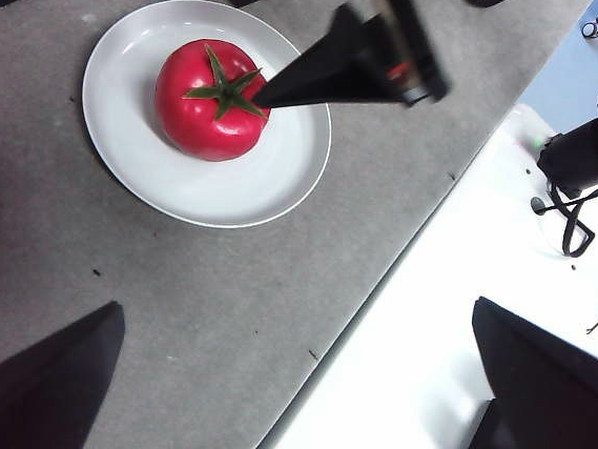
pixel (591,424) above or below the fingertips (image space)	below
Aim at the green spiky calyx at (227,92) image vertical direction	up
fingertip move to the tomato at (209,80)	60 millimetres to the left, 33 millimetres up, 216 millimetres forward
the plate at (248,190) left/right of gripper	left
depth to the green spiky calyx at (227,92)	316 millimetres
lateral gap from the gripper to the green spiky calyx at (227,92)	49 millimetres to the left
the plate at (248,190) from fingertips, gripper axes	40 millimetres to the left, 52 millimetres down, 237 millimetres forward
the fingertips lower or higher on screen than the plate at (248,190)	lower
